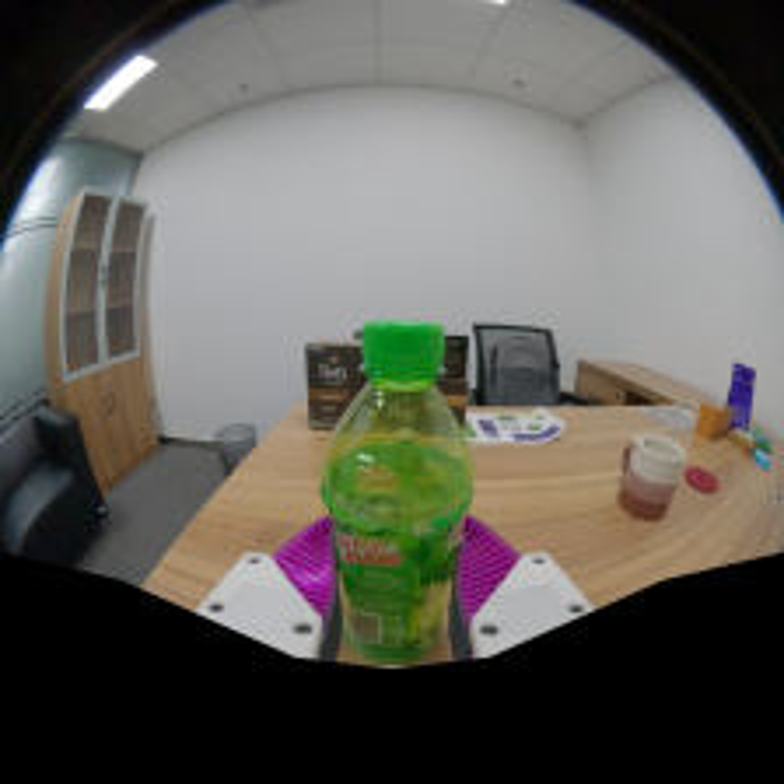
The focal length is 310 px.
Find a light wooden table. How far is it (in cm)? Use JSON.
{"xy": [596, 526], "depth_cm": 24.9}
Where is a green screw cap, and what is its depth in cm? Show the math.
Position in the image: (404, 351)
Edge pixels: (362, 353), (442, 353)
Size in the image = 442 − 362 = 80 px
Physical size ≈ 2.5 cm
Distance from the camera = focal length × physical size ÷ size in the image = 310 × 2.5 ÷ 80 = 9.7 cm
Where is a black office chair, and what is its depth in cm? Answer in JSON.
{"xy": [516, 362], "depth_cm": 122.7}
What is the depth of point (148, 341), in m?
1.76
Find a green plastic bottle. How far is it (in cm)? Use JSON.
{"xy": [397, 491], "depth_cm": 8.6}
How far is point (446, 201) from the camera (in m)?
1.50
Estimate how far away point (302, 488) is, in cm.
34.1
